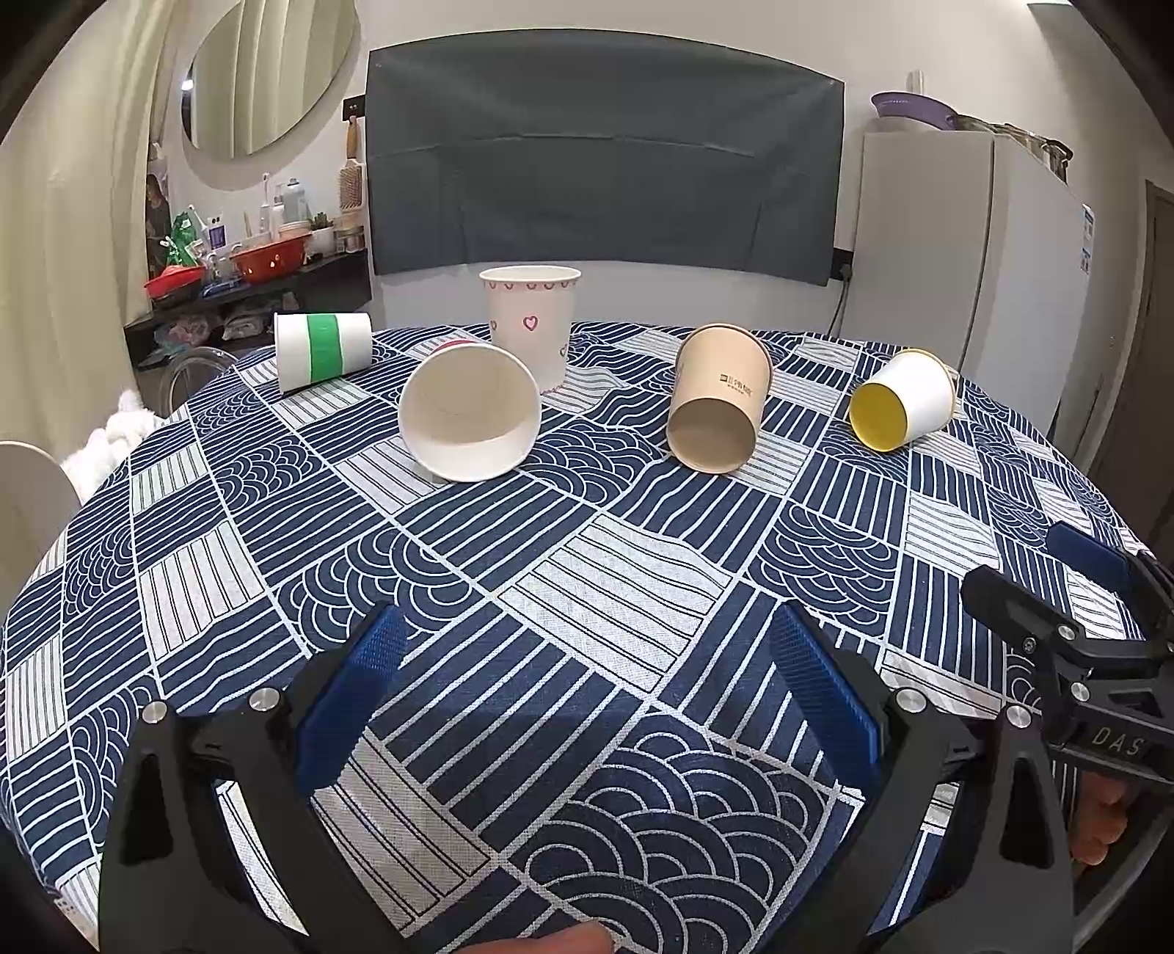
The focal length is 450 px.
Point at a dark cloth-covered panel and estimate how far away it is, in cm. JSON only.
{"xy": [602, 154], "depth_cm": 80.7}
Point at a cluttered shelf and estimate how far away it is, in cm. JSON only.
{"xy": [242, 271], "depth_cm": 61.2}
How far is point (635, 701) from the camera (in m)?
0.138
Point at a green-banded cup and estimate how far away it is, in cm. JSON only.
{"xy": [323, 351], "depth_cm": 32.7}
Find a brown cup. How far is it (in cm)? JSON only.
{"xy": [719, 396], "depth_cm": 22.5}
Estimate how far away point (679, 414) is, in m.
0.237
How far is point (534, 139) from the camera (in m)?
0.780
